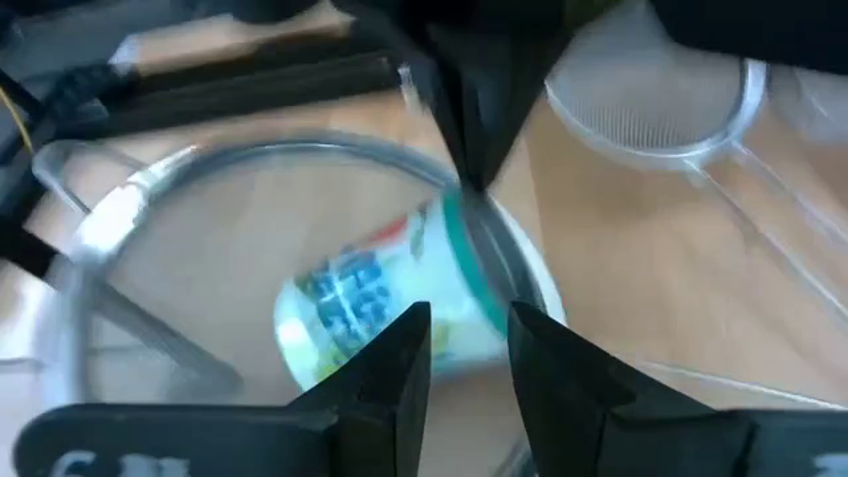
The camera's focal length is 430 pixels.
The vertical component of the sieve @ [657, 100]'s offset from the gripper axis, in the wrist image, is 4.9 cm up.
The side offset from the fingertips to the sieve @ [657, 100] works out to 11.3 cm to the right.
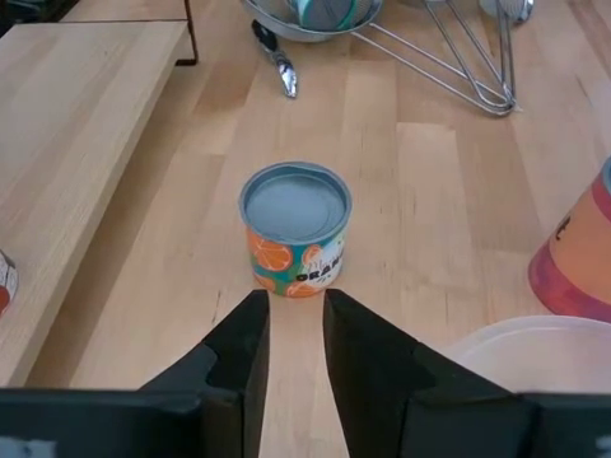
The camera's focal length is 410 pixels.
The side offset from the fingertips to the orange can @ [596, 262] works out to 16.3 cm to the right.
